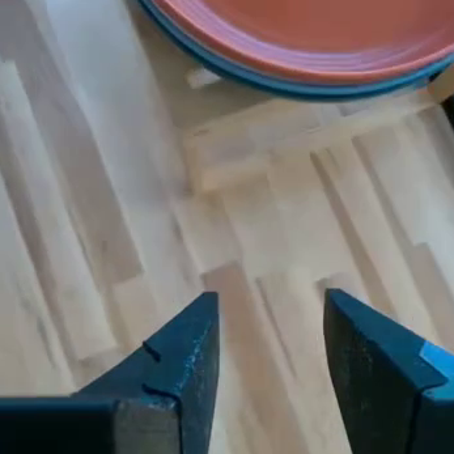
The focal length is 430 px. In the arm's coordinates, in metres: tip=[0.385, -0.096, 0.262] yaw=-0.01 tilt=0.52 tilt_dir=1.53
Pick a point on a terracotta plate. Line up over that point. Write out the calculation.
Terracotta plate: at (319, 41)
Spot straight below the gripper: (239, 307)
Offset right in the image ≈ 0.029 m
Offset up in the image ≈ 0.117 m
Image right, in the arm's axes = (cos(yaw), sin(yaw)) = (cos(-0.01), sin(-0.01)) = (1.000, -0.010)
Image up, in the arm's axes = (-sin(yaw), cos(yaw)) = (0.010, 1.000)
Move = offset right × image right + offset up × image up = 0.029 × (1.000, -0.010) + 0.117 × (0.010, 1.000) = (0.030, 0.117) m
Target = tip + move = (0.385, -0.096) + (0.030, 0.117) = (0.415, 0.021) m
Distance to move = √(0.030² + 0.117²) = 0.121 m
Lined up already (within 0.02 m)? 0.121 ≥ 0.02, so no
